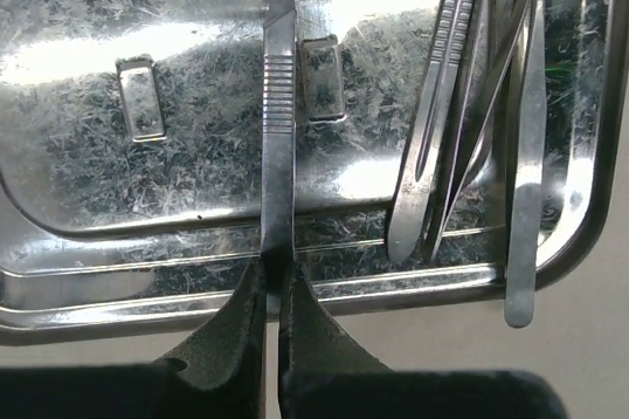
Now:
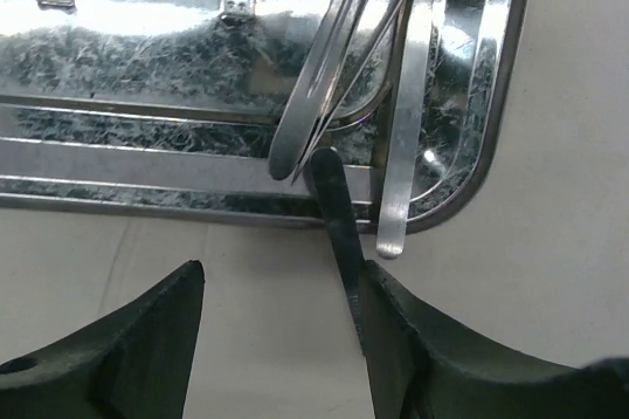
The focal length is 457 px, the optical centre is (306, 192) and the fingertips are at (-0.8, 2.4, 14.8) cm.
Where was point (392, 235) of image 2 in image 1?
[521, 301]
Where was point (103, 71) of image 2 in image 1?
[203, 192]
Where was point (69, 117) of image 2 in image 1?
[176, 237]
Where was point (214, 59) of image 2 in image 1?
[309, 160]
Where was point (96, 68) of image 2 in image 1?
[196, 190]
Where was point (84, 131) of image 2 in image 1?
[192, 247]
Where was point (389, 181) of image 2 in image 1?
[514, 251]
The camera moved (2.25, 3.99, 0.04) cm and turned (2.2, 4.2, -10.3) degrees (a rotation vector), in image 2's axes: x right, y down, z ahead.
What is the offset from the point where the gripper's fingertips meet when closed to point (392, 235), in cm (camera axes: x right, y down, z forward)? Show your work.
In image 1: (521, 301)
Lens distortion: small
Without the rotation = (521, 301) rotated by (-2.2, -4.2, 10.3) degrees = (460, 349)
Shift in y = 349 - 235 = 114 px
Pixels from centre = 349 - 192 = 157 px
Depth = (focal length * move down - pixels from centre * move ahead) / shift = (457 * 3.99 - 157 * 0.04) / 114 = (1823.43 - 6.28) / 114 = 1817.15 / 114 = 15.9 cm
Right of the camera = (x - centre x) * depth / focal length = (392 - 306) * 15.9 / 457 = 3.0 cm
Down from the camera = (y - centre y) * depth / focal length = (235 - 192) * 15.9 / 457 = 1.5 cm
Offset = (right, down, depth) - fingertips = (3.0, 1.5, 15.9) - (-0.8, 2.4, 14.8) = (3.8, -0.9, 1.1) cm
Between the fingers? maybe
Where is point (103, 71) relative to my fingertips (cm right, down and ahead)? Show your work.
In image 1: (203, 192)
Lens distortion: small
Without the rotation = (203, 192) rotated by (-2.2, -4.2, 10.3) degrees = (167, 188)
Shift in y = 188 - 71 = 117 px
Pixels from centre = 188 - 192 = -4 px
Depth = (focal length * move down - pixels from centre * move ahead) / shift = (457 * 3.99 - (-4) * 0.04) / 117 = (1823.43 - (-0.16)) / 117 = 1823.59 / 117 = 15.6 cm
Right of the camera = (x - centre x) * depth / focal length = (103 - 306) * 15.6 / 457 = -6.9 cm
Down from the camera = (y - centre y) * depth / focal length = (71 - 192) * 15.6 / 457 = -4.1 cm
Offset = (right, down, depth) - fingertips = (-6.9, -4.1, 15.6) - (-0.8, 2.4, 14.8) = (-6.1, -6.5, 0.8) cm
Between the fingers? no
